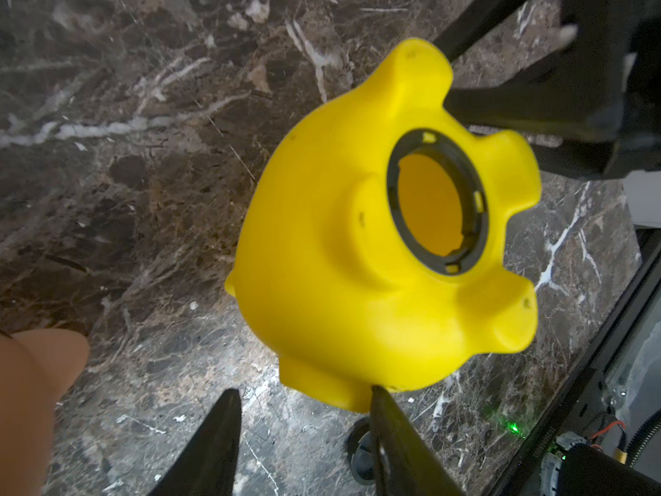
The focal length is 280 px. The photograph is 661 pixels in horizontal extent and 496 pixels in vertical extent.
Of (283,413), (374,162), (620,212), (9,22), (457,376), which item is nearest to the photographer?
(374,162)

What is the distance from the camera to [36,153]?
11.1 centimetres

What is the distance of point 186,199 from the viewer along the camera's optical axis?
140 millimetres

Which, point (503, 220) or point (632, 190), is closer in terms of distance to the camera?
point (503, 220)

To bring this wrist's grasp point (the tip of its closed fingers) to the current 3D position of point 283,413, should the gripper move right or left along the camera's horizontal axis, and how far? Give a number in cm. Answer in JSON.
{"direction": "left", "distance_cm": 2.0}

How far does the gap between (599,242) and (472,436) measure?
0.242m

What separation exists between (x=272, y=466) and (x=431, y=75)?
202 mm

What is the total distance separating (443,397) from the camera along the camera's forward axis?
232 millimetres

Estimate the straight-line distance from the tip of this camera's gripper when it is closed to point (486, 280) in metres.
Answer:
0.073

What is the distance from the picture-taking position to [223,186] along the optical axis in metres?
0.148

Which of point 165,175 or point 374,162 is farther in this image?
point 165,175

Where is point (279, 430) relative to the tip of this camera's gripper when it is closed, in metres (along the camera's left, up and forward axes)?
(0.022, -0.054, 0.074)

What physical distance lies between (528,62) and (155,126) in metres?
0.308

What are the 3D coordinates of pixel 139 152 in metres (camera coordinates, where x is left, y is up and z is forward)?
(0.096, 0.044, 0.129)

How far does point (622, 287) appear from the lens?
0.356 meters

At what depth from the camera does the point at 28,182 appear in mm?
110

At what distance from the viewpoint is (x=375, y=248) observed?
7.2 centimetres

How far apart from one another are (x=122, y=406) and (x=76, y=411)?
0.062 feet

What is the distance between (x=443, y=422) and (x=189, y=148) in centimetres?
26.1

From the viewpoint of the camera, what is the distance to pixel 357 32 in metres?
0.184

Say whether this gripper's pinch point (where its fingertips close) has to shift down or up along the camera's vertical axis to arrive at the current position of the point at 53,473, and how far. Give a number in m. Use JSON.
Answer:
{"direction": "down", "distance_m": 0.049}

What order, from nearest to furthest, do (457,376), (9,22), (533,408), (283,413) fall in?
(9,22)
(283,413)
(457,376)
(533,408)

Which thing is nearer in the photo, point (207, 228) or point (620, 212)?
point (207, 228)

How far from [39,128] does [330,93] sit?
5.92 inches

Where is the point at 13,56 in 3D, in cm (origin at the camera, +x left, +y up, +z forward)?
(13.7, 7.8, 10.7)

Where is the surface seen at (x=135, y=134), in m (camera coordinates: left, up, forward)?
(0.097, 0.053, 0.128)

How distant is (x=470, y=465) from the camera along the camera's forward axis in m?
0.250
